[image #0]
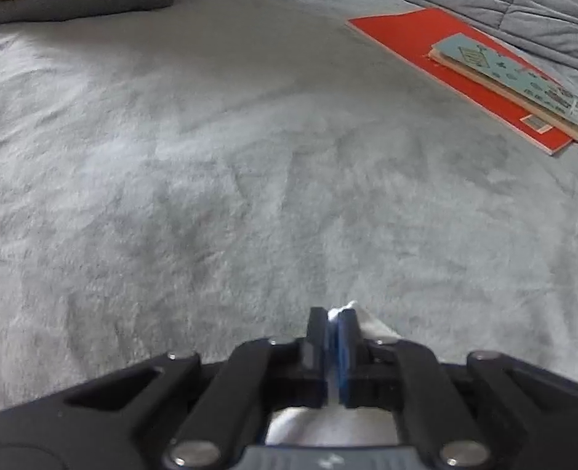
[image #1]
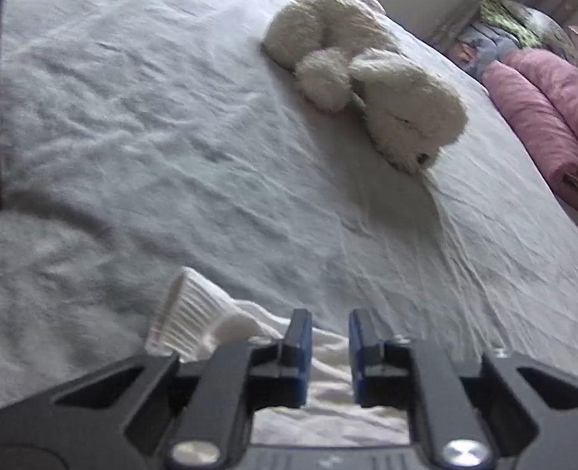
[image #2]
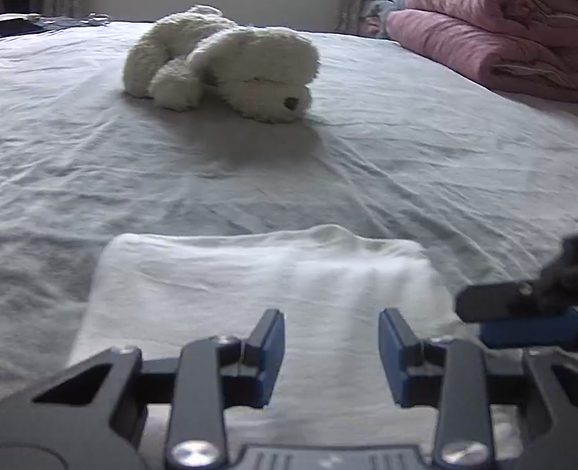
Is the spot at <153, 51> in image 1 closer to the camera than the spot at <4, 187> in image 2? Nope
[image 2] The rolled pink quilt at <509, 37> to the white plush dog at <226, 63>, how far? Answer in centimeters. 82.5
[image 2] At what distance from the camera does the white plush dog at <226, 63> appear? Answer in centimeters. 50.0
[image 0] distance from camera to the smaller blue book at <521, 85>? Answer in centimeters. 35.6
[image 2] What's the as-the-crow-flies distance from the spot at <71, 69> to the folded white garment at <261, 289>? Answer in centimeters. 67.9
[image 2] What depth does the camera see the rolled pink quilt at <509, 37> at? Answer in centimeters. 96.8
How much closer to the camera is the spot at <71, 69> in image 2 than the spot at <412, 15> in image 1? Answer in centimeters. 155.8
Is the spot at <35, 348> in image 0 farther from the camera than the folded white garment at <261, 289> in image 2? Nope
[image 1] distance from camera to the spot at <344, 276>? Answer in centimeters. 31.2
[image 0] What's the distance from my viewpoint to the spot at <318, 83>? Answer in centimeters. 30.0
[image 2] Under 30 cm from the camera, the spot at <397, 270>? Yep
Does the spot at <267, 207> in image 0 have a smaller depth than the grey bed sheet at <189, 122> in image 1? Yep
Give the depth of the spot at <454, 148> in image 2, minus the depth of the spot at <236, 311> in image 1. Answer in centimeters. 32.1
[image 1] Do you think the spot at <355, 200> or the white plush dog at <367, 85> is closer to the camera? spot at <355, 200>
